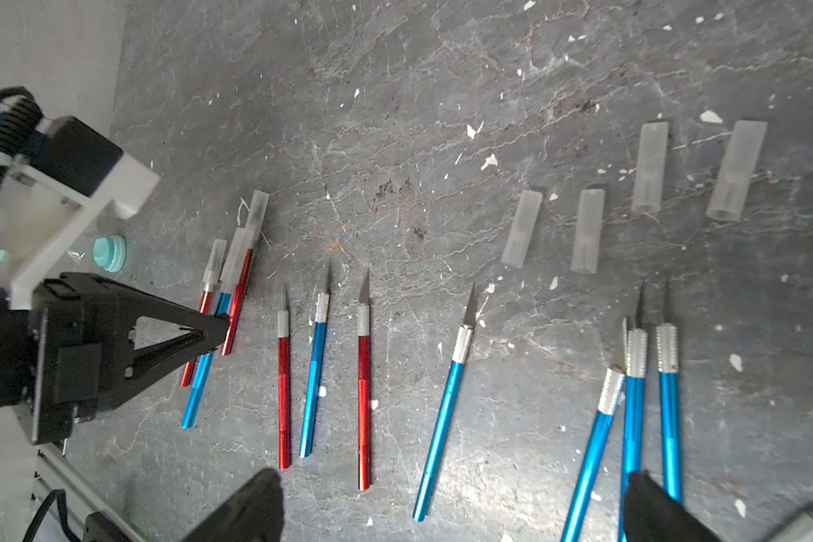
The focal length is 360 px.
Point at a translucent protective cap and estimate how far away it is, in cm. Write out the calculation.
Position in the image: (749, 131)
Opposite edges: (721, 220), (751, 121)
Size in pixels = sqrt((751 - 721)^2 + (220 - 121)^2) = 103 px
Actual size: about 4.3 cm
Depth = focal length * actual size / size in pixels = 360 * 4.3 / 103 = 15.0 cm
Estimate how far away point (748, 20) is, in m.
0.168
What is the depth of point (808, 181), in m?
0.153
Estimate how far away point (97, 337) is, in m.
0.194
